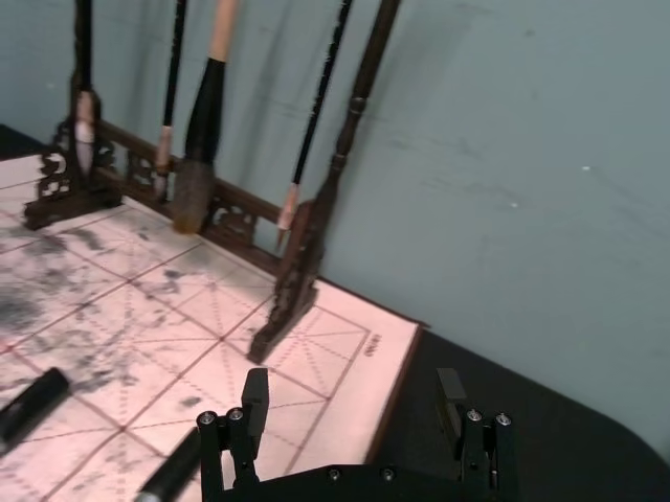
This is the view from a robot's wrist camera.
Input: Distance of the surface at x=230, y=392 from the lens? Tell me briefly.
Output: Approximately 0.292 meters.
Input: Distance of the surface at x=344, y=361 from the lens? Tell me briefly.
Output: Approximately 0.351 meters.
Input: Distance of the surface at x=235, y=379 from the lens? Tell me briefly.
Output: Approximately 0.303 meters.
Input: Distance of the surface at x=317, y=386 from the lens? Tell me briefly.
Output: Approximately 0.319 meters.
